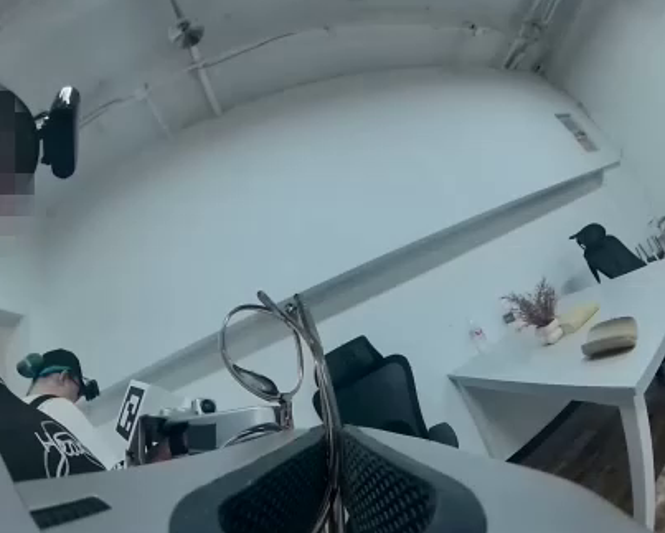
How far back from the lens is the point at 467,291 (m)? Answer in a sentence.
The point at 467,291 sits 1.40 m from the camera.
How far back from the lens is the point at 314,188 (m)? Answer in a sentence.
The point at 314,188 sits 1.46 m from the camera.
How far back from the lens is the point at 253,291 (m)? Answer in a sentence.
The point at 253,291 sits 1.23 m from the camera.
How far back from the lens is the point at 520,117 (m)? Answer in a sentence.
The point at 520,117 sits 1.92 m from the camera.
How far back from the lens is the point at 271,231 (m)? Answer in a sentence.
The point at 271,231 sits 1.35 m from the camera.
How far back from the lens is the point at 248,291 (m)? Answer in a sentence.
The point at 248,291 sits 1.23 m from the camera.
